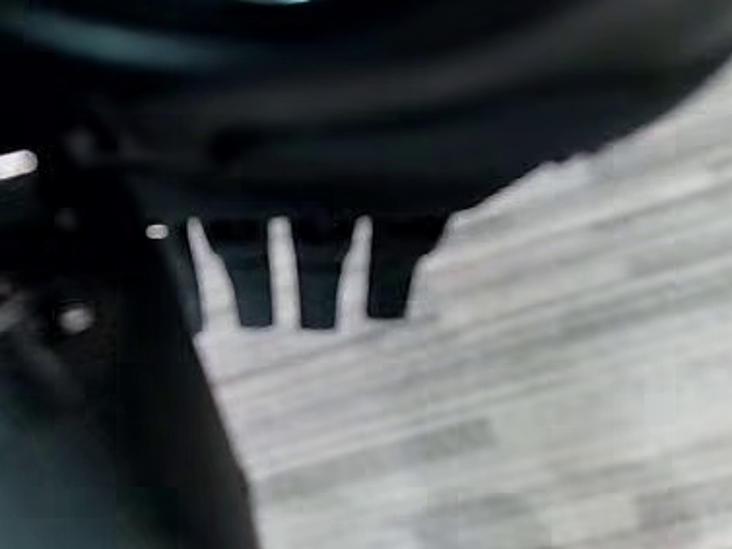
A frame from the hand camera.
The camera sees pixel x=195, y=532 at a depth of seven centimetres.
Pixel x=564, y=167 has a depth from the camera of sixty-one centimetres.
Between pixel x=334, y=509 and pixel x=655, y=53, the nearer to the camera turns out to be pixel x=655, y=53.
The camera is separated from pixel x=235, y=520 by eight centimetres.
